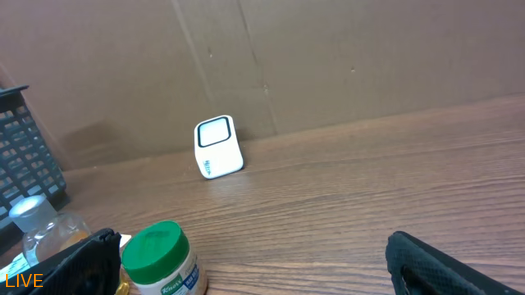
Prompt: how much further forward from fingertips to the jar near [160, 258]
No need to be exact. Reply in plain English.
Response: The approach-axis offset between the TCP and the jar near [160, 258] is 115 millimeters.

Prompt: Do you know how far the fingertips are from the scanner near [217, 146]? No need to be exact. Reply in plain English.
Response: The gap from the gripper tips to the scanner near [217, 146] is around 446 millimeters.

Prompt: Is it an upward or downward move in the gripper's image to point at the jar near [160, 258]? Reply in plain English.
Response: To point right at the jar near [160, 258], the image-frame shift for the gripper is down.

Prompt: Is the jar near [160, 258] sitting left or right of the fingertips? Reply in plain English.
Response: Compared with the jaws, the jar near [160, 258] is off to the left.

